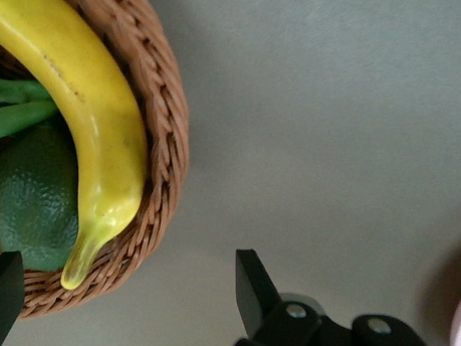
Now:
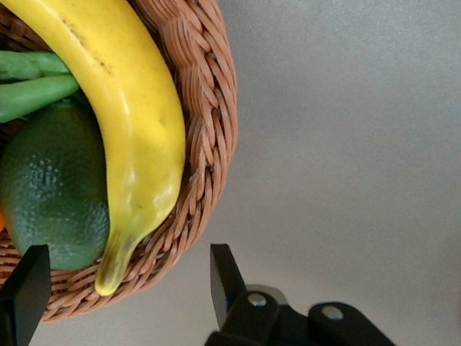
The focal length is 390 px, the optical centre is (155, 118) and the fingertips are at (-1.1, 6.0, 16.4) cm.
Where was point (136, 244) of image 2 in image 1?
[99, 248]
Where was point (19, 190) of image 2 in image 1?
[3, 198]
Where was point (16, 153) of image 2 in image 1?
[2, 166]
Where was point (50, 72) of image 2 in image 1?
[35, 98]
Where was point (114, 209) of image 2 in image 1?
[83, 217]
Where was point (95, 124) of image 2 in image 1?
[72, 143]
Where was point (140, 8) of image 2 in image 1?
[112, 46]
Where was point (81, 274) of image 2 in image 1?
[58, 275]
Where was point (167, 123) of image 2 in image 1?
[130, 144]
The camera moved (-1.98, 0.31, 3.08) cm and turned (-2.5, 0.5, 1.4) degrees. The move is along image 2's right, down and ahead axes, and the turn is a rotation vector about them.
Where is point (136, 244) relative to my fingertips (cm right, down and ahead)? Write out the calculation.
In image 1: (99, 248)
Lens distortion: small
With the camera's turn undone = (99, 248) rotated by (2.5, -0.5, -1.4) degrees = (99, 231)
Shift in x = 99 - 136 = -37 px
Pixels from centre = 99 - 155 = -56 px
Depth = (focal length × move right - pixels from centre × move ahead) / shift = (390 × (-1.98) - (-56) × 3.08) / (-37) = (-772.2 - (-172.48)) / (-37) = -599.72 / (-37) = 16.2 cm
Right of the camera = (x - centre x) × depth / focal length = (136 - 155) × 16.2 / 390 = -0.8 cm
Down from the camera = (y - centre y) × depth / focal length = (244 - 118) × 16.2 / 390 = 5.2 cm
Offset = (right, down, depth) - fingertips = (-0.8, 5.2, 16.2) - (-1.1, 6.0, 16.4) = (0.3, -0.8, -0.2) cm
Is that point where the fingertips would close? yes
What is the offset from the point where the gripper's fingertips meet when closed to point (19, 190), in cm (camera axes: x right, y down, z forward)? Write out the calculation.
In image 1: (3, 198)
Lens distortion: small
With the camera's turn undone = (3, 198) rotated by (2.5, -0.5, -1.4) degrees = (2, 184)
Shift in x = 2 - 19 = -17 px
Pixels from centre = 2 - 155 = -153 px
Depth = (focal length × move right - pixels from centre × move ahead) / shift = (390 × (-1.98) - (-153) × 3.08) / (-17) = (-772.2 - (-471.24)) / (-17) = -300.96 / (-17) = 17.7 cm
Right of the camera = (x - centre x) × depth / focal length = (19 - 155) × 17.7 / 390 = -6.2 cm
Down from the camera = (y - centre y) × depth / focal length = (190 - 118) × 17.7 / 390 = 3.3 cm
Offset = (right, down, depth) - fingertips = (-6.2, 3.3, 17.7) - (-1.1, 6.0, 16.4) = (-5.1, -2.7, 1.3) cm
Is that point where the fingertips would close? no
